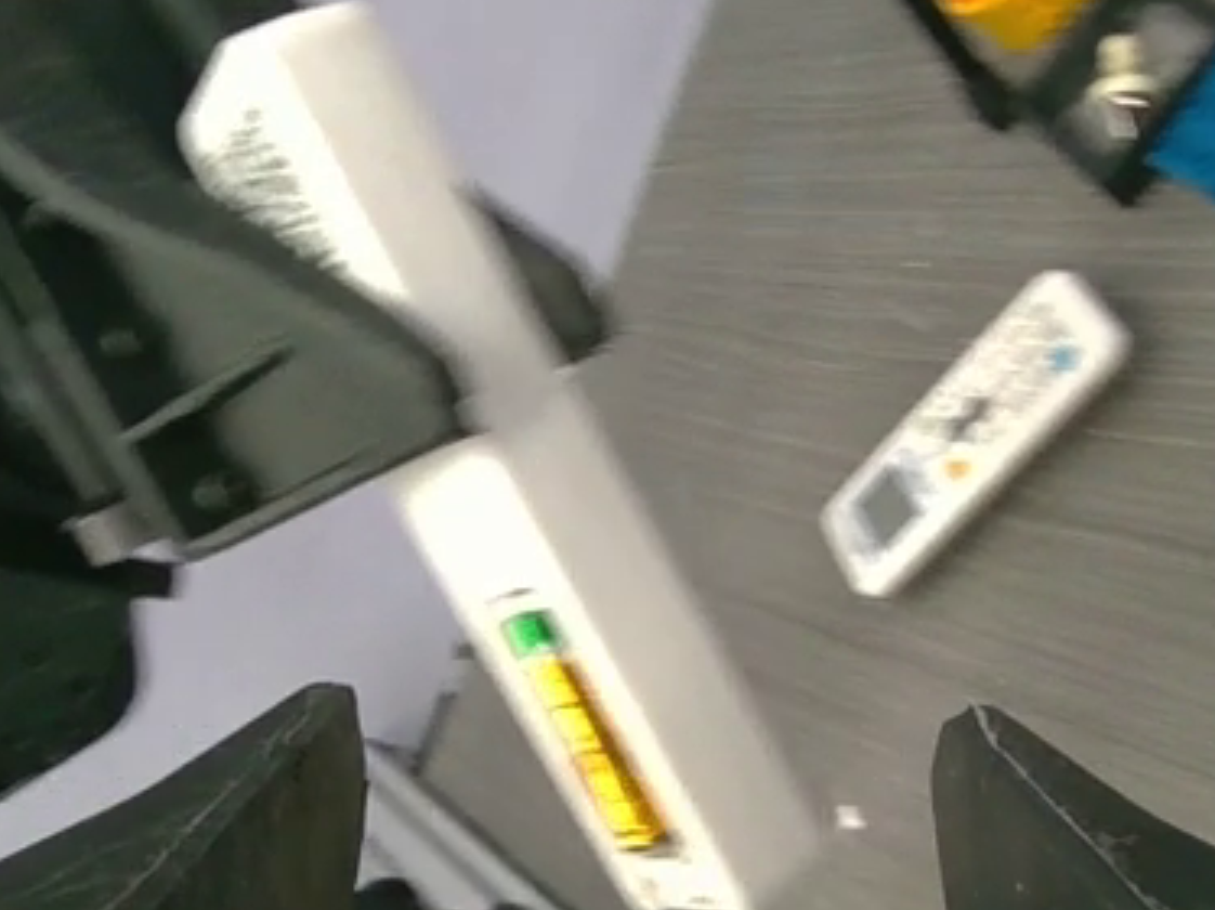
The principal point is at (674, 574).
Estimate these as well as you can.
From the gripper camera's point of view, where exactly is the face-up remote? Please answer with x, y, z in m using the axes x right, y down, z forward.
(0.127, -0.074, 0.482)

